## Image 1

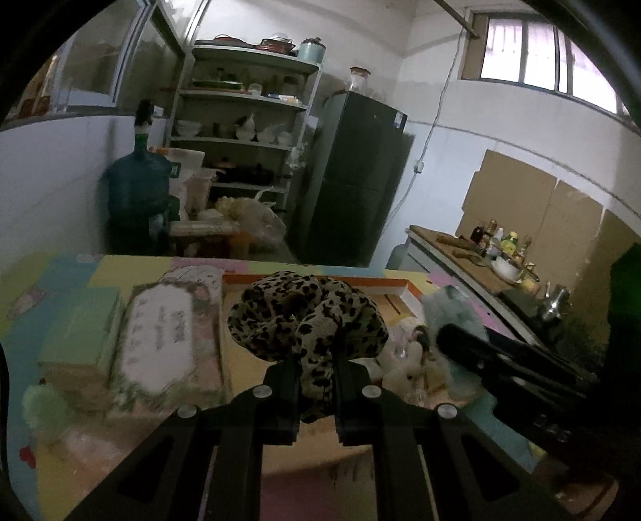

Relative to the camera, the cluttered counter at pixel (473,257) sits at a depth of 1.05m.
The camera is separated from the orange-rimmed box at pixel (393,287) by 0.39m.
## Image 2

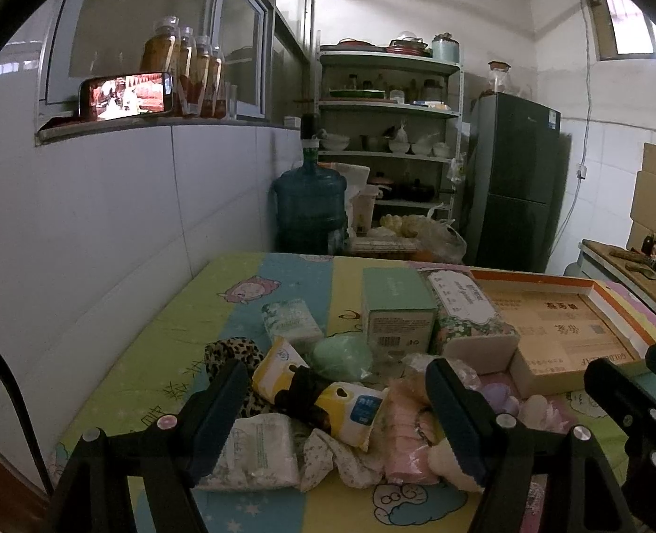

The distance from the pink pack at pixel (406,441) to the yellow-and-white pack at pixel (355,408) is 0.05m.
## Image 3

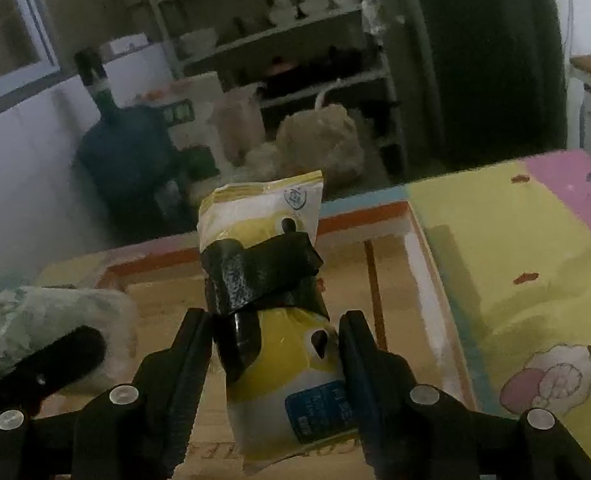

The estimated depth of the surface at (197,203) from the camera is 1.02m.
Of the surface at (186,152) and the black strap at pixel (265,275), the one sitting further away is the surface at (186,152).
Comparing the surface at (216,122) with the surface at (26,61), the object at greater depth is the surface at (216,122).
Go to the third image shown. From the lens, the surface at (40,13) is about 0.93m away.
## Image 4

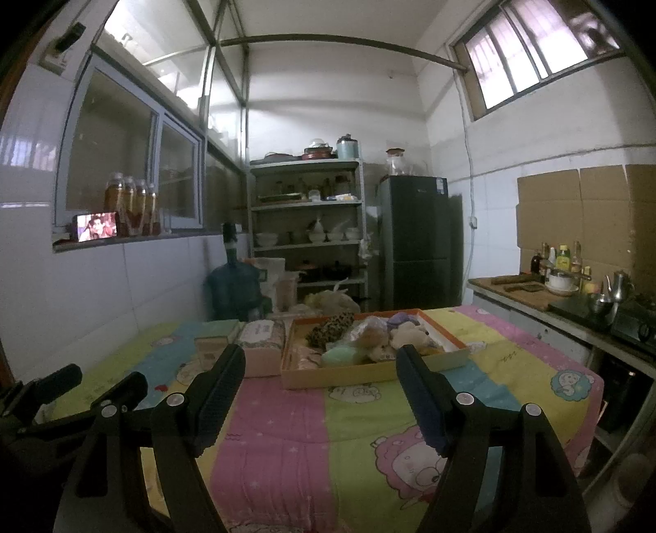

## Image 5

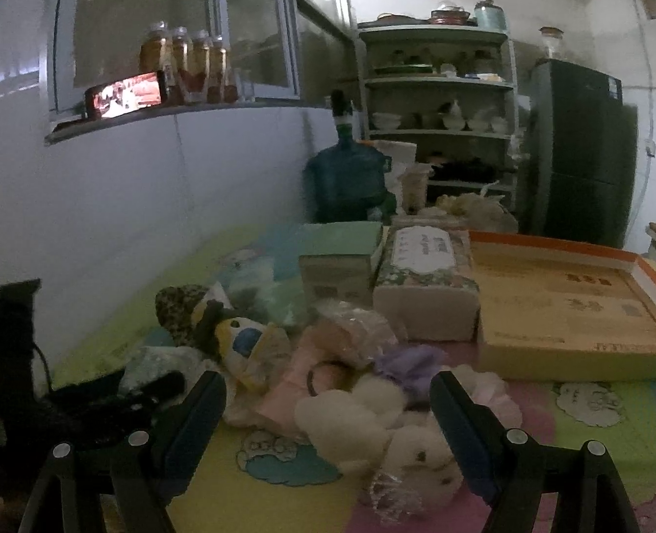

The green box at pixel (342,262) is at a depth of 0.26m.
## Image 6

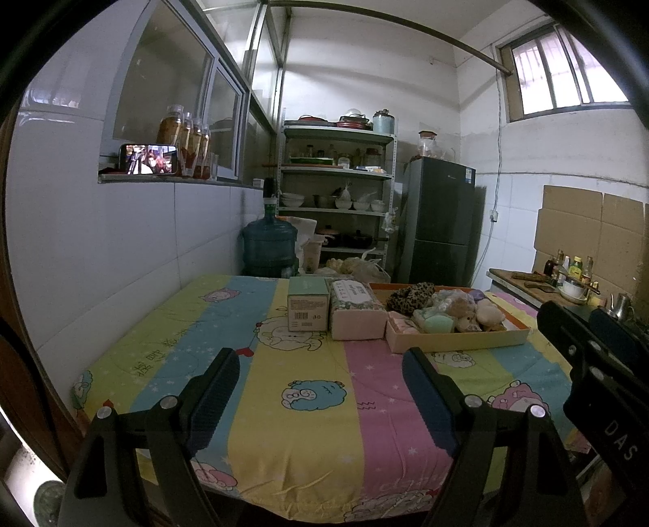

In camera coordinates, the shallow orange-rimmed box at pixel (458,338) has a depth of 0.34m.
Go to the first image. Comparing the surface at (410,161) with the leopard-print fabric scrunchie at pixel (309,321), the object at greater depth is the surface at (410,161).
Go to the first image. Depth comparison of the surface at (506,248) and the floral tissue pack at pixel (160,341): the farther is the surface at (506,248).
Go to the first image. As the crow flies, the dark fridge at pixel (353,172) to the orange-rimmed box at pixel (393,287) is 1.60m.
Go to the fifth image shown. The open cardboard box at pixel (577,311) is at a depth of 0.23m.
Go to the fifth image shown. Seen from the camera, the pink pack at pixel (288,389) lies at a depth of 0.19m.
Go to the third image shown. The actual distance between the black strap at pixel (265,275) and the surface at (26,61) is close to 1.26m.
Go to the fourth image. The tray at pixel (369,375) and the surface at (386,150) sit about 2.59m from each other.
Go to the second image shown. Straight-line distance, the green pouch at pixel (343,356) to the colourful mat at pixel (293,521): 0.14m.
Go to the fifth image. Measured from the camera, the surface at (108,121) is 0.33m away.
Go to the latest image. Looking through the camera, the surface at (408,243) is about 2.10m away.
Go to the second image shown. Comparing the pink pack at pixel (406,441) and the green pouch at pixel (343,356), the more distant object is the green pouch.
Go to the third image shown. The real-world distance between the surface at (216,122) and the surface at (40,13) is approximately 0.75m.
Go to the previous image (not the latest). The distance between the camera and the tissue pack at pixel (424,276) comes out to 0.23m.
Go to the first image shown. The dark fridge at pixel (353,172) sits 1.75m from the camera.
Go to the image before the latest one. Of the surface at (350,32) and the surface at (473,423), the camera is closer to the surface at (473,423).
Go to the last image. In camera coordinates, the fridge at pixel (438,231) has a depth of 1.95m.
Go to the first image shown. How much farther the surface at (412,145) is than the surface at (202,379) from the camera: 1.66m.
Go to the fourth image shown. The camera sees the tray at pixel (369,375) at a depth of 0.35m.
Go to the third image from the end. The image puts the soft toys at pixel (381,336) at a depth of 0.39m.
